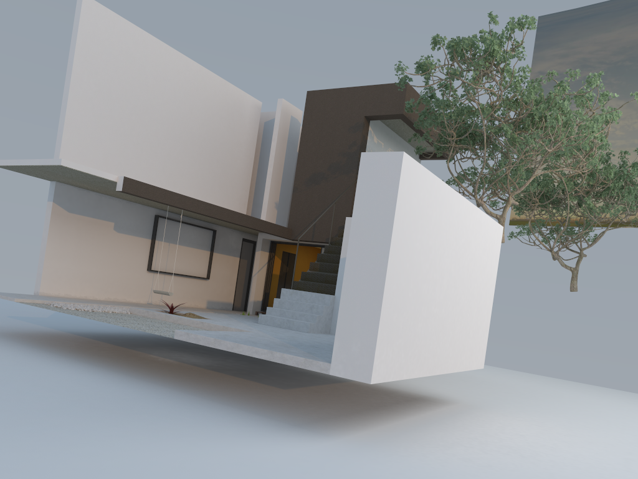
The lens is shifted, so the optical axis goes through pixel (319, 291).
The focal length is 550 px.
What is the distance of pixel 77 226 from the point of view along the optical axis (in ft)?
35.9

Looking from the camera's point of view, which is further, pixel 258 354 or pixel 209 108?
pixel 209 108

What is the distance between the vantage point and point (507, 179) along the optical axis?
432 inches

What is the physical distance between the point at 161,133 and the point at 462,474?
10.3 m

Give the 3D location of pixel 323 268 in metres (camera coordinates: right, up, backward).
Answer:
(0.10, 0.48, -11.47)

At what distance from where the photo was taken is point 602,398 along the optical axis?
12.9 meters

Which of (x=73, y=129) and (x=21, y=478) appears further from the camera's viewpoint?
(x=73, y=129)

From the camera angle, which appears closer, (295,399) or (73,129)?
(295,399)

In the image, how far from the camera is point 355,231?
575 centimetres

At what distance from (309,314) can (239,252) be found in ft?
18.5

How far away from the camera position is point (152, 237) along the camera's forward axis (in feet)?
41.1

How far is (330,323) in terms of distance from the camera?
10433 mm

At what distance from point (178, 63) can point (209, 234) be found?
4055 mm

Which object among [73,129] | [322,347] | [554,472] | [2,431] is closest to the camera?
[2,431]

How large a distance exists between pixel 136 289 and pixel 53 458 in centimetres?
871

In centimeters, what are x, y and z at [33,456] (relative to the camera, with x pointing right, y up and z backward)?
(-207, -119, -399)

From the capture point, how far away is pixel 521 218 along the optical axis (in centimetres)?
2279

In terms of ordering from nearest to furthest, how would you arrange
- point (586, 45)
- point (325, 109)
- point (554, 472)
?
point (554, 472) < point (325, 109) < point (586, 45)

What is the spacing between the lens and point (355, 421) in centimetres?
667

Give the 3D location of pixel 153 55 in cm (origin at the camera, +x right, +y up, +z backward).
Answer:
(-360, 514, -1198)

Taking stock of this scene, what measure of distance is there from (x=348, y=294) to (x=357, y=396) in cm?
315

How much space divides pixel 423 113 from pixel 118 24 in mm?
6454

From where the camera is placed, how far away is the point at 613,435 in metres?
8.28
